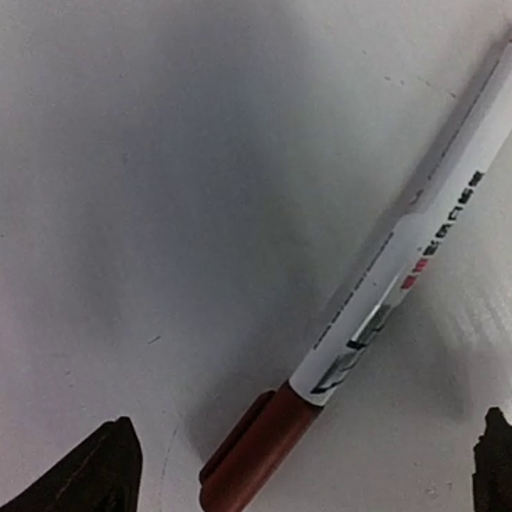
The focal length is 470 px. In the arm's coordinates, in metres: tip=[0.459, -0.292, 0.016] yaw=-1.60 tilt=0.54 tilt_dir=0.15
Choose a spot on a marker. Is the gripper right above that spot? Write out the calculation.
Marker: at (271, 428)
Going straight down, the gripper lands at: (315, 431)
Offset right in the picture ≈ -0.010 m
Offset up in the picture ≈ 0.001 m
Picture right, in the arm's axes = (cos(yaw), sin(yaw)) = (cos(-1.60), sin(-1.60)) = (-0.029, -1.000)
Picture up, in the arm's axes = (-sin(yaw), cos(yaw)) = (1.000, -0.029)
Move = offset right × picture right + offset up × picture up = -0.010 × (-0.029, -1.000) + 0.001 × (1.000, -0.029) = (0.001, 0.010) m
Target = tip + move = (0.459, -0.292) + (0.001, 0.010) = (0.460, -0.282) m
Distance to move = √(0.001² + 0.010²) = 0.010 m
Lined up (within 0.02 m)? 0.010 < 0.02, so yes
